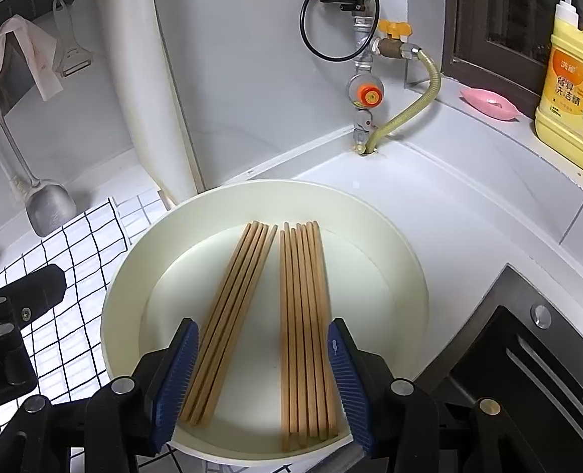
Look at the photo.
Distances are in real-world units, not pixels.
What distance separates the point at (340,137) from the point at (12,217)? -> approx. 25.4 in
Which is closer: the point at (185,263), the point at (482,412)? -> the point at (482,412)
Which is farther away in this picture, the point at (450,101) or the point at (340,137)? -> the point at (340,137)
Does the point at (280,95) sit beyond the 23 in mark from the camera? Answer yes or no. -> no
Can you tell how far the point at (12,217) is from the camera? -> approx. 16.6 in
